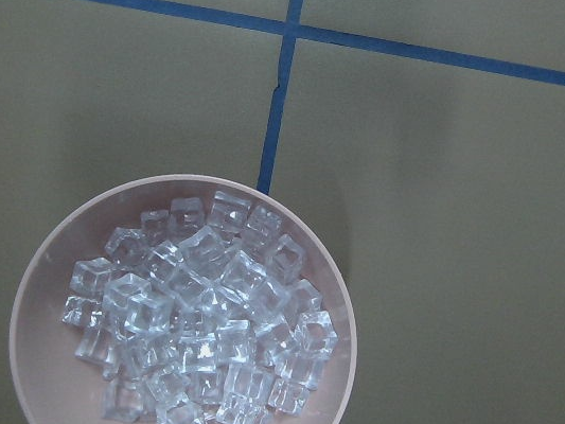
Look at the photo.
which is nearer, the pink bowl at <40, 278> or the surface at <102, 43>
The pink bowl at <40, 278>
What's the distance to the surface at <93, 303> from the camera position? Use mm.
333 mm
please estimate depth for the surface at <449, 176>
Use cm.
38.2 cm
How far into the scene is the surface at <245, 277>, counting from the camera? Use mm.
328 mm
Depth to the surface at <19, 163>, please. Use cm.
37.9 cm
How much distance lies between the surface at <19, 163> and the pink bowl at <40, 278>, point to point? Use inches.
4.9 in
